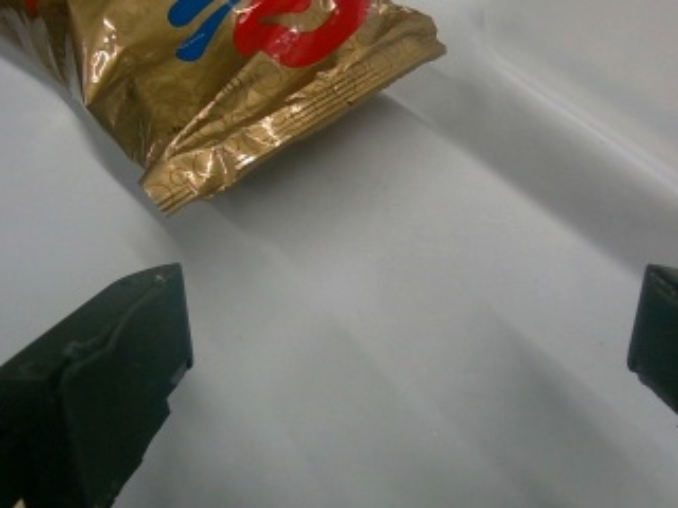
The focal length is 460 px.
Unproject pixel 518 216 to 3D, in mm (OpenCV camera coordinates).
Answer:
(54, -11, 135)

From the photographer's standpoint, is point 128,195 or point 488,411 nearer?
point 488,411

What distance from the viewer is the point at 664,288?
76 millimetres

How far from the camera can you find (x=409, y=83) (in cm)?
16.3

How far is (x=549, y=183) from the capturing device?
0.141m

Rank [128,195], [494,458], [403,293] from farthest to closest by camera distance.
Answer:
[128,195] → [403,293] → [494,458]

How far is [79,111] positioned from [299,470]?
0.467 ft

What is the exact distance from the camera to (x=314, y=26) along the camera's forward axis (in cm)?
12.5

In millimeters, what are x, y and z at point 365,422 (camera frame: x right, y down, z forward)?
(7, 41, 111)

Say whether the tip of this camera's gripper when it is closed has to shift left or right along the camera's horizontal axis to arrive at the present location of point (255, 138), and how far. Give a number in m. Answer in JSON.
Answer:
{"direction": "left", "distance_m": 0.035}

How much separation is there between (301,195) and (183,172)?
1.82 inches

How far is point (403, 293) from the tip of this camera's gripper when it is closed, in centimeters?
1.5

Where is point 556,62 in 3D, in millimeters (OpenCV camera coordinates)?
(81, -71, 166)

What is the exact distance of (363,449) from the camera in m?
0.108

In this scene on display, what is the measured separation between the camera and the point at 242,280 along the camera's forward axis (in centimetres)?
13.1

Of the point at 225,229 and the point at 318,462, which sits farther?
the point at 225,229

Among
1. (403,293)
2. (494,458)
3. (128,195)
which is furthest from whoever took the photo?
(128,195)

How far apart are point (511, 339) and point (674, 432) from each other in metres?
0.044

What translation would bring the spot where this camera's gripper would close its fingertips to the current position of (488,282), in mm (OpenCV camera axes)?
(26, -1, 15)

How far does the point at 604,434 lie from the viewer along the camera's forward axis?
107mm

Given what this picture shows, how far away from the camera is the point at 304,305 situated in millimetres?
126

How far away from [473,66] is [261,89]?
0.089 meters

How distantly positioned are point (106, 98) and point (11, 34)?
8.0 cm

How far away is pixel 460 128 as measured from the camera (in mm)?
152

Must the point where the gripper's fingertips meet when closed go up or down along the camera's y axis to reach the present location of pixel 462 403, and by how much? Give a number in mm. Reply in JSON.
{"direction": "down", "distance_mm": 28}
